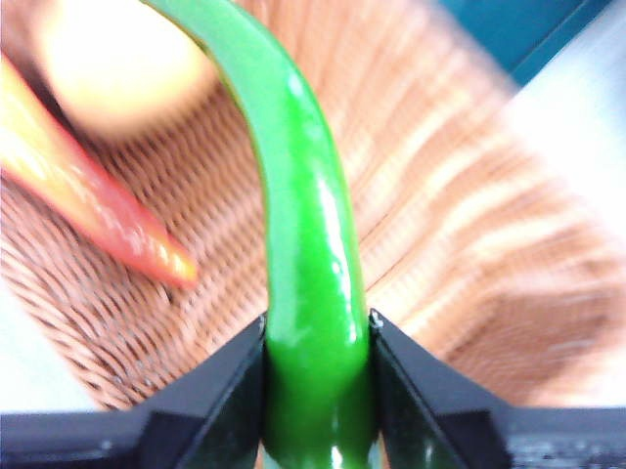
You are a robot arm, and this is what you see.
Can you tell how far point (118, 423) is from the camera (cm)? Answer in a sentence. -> It's 8 cm away.
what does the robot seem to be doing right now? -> it seems to be picking up or placing a shiny green item at a woven basket.
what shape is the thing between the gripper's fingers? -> long and curved
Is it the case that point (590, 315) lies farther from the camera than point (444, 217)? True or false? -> False
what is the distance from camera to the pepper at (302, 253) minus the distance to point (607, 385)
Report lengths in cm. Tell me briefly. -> Around -14 cm, I think.
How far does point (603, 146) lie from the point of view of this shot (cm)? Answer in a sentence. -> Its depth is about 25 cm.
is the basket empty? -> no, there are a couple of things lying in it.
